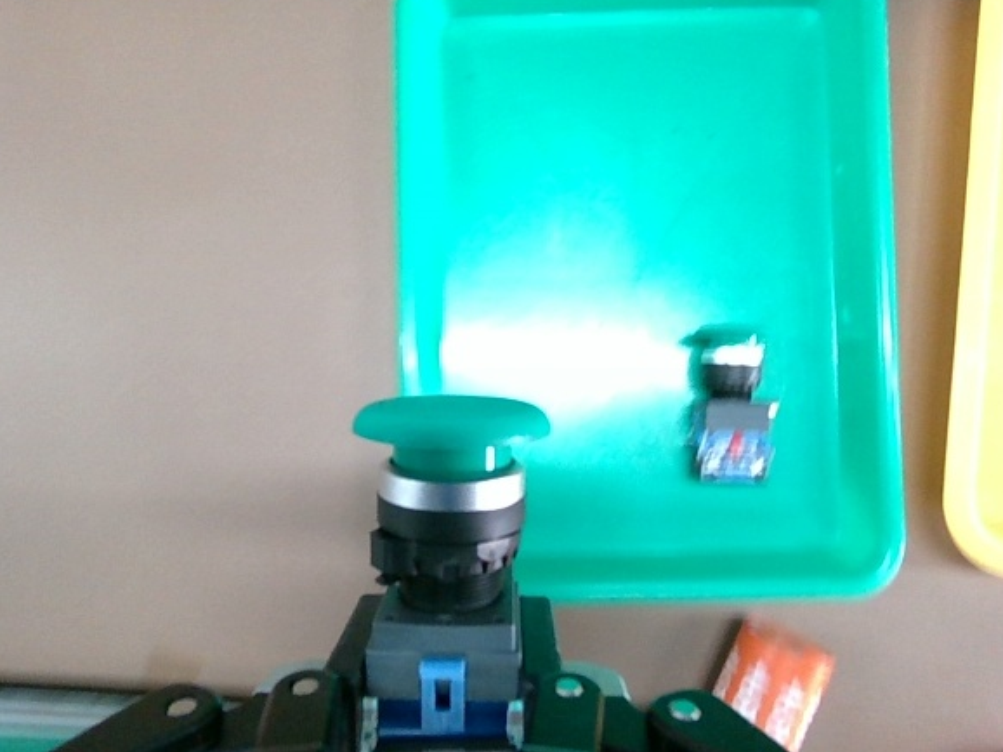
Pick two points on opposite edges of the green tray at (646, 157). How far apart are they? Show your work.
Physical size ≈ 24.8 cm
Edges: (402, 289), (893, 281)
Apparent size = √((893 - 402)² + (289 - 281)²) = 491 px
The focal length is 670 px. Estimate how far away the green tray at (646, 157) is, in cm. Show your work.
Distance = focal length · physical size / apparent size = 670 · 24.8 / 491 = 33.8 cm
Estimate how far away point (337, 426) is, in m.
0.362
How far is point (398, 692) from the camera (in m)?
0.119
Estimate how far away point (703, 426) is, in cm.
33.5
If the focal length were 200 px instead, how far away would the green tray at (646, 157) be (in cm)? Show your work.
Distance = focal length · physical size / apparent size = 200 · 24.8 / 491 = 10.1 cm
